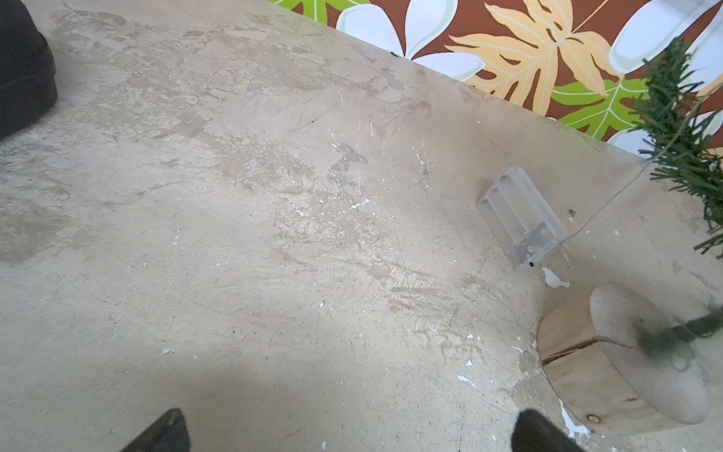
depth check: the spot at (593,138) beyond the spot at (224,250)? Yes
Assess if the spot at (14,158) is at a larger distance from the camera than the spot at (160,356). Yes
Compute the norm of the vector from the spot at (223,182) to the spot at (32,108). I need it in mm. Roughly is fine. 122 millimetres
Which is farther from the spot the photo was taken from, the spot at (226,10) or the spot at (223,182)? The spot at (226,10)
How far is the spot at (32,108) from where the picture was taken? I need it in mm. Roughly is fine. 212 millimetres
